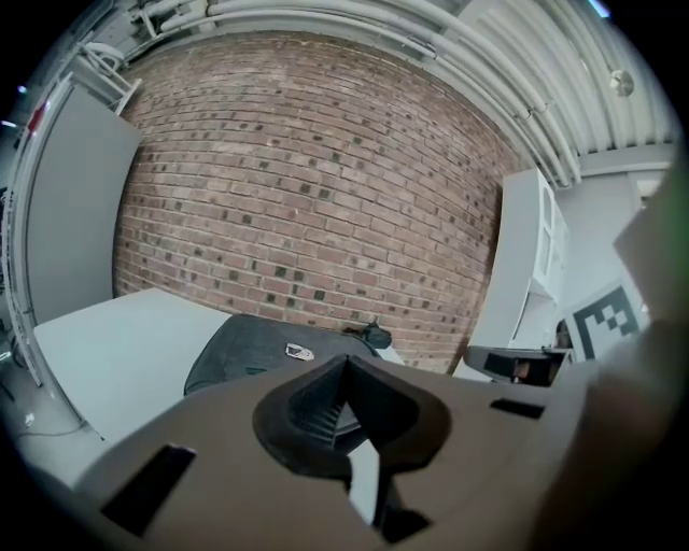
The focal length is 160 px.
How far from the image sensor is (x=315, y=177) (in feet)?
1.966

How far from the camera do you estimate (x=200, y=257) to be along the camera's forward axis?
561mm

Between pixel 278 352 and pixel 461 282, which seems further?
pixel 461 282

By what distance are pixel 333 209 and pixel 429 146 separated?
633 millimetres

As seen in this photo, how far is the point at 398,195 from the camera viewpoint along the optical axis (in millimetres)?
671

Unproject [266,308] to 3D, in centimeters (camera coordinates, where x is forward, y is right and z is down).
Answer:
(64.6, -32.8, 13.9)

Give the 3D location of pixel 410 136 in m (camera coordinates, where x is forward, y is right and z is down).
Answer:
(0.635, 0.336, -0.703)

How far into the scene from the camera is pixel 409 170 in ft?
2.171

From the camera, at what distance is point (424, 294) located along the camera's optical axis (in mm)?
772

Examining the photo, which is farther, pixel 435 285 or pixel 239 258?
pixel 435 285

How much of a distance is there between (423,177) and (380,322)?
2.439 feet

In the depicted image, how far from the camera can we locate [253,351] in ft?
0.960

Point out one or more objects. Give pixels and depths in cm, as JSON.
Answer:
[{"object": "backpack", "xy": [253, 350], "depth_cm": 29.6}]

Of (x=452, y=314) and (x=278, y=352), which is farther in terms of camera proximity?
(x=452, y=314)

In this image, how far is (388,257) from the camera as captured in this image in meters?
0.707

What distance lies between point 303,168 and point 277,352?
2.169ft

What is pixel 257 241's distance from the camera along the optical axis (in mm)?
599

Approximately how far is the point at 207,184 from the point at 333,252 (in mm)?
629
